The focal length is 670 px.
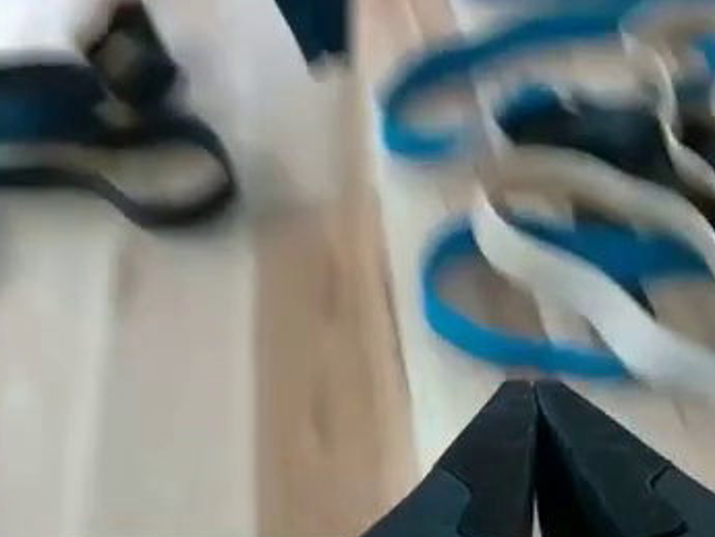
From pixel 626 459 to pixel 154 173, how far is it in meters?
0.22

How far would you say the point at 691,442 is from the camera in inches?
6.78

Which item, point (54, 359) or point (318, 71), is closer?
point (54, 359)

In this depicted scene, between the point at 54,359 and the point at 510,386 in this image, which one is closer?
the point at 510,386

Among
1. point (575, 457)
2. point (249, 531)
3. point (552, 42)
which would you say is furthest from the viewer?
point (552, 42)

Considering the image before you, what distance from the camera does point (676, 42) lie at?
10.46 inches

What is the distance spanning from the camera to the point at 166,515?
0.589 ft

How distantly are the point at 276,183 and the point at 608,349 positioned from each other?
5.07 inches

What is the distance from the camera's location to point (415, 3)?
306mm

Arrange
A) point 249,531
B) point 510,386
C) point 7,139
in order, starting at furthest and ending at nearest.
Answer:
point 7,139, point 249,531, point 510,386

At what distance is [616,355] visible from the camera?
180mm

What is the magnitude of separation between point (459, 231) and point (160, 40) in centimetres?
16.0

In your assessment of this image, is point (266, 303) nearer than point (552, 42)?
Yes

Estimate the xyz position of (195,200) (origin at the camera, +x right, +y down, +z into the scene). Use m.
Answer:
(-0.051, -0.022, 0.233)

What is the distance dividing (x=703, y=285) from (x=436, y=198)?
3.72 inches

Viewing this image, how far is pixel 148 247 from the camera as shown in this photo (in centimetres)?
23.4

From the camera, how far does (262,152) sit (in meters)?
0.26

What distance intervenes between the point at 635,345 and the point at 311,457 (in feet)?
0.30

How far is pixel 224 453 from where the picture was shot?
0.616 ft

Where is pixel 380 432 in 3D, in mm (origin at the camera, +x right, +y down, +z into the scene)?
(7, 45, 186)

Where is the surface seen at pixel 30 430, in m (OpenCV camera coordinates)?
(-0.088, 0.044, 0.199)

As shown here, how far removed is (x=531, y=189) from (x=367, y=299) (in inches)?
2.47

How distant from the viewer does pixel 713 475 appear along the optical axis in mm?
166
